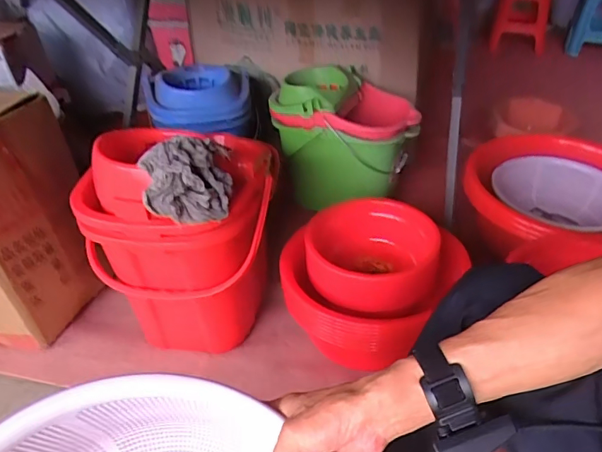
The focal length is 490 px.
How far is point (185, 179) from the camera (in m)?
0.691
